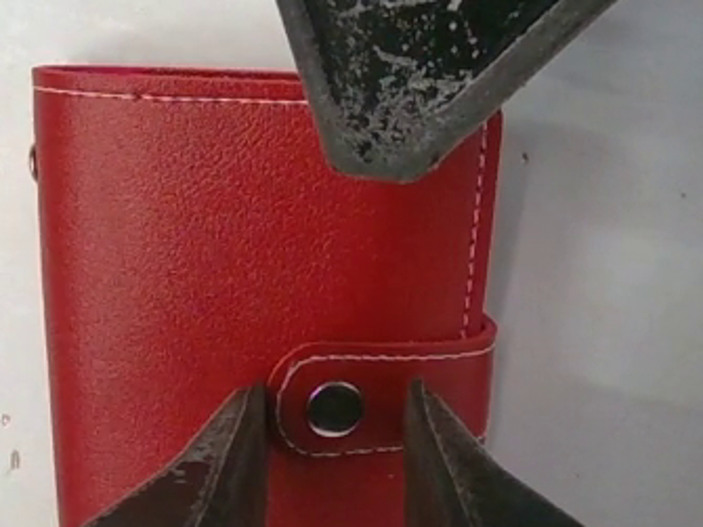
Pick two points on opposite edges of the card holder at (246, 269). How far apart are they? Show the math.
Physical size: about 7.4 cm
Edge pixels: (48, 363), (489, 373)
Size in the image = sqrt((489 - 48)^2 + (373 - 363)^2) = 441 px
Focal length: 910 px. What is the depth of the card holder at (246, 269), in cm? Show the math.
Distance from the camera = focal length * physical size / size in the image = 910 * 7.4 / 441 = 15.3 cm
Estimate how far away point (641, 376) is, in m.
0.179
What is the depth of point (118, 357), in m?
0.146
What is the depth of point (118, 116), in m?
0.134
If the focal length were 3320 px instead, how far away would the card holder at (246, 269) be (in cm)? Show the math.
Distance from the camera = focal length * physical size / size in the image = 3320 * 7.4 / 441 = 55.7 cm
